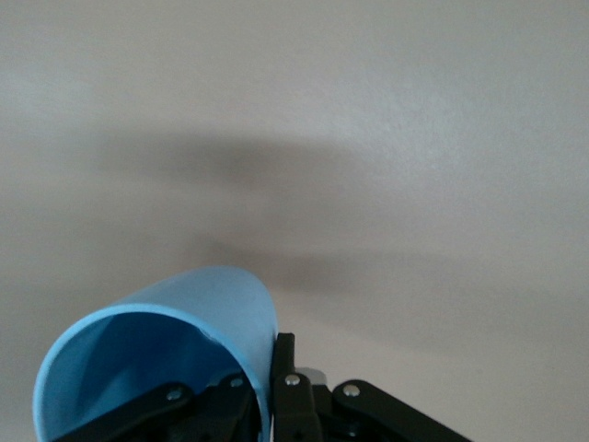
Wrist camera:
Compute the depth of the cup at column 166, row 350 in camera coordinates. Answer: roughly 7.1 in
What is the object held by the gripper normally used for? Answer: Holding drinks
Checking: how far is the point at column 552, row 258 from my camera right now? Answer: roughly 9.7 in
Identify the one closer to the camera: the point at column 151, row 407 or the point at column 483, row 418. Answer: the point at column 151, row 407
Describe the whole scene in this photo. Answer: A light blue cup is tilted on its side with its open end facing the lower left, and black gripper fingers are clasping its wall. Behind it is a plain, pale grey-beige surface with soft shadows and faint reflections. Nothing else stands out in view.
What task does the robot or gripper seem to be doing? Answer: It seems to be picking up or moving a blue cup by its side.
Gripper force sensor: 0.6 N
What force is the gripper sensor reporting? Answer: The gripper force sensor is reporting 0.6 N.
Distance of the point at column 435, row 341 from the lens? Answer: roughly 10.4 in
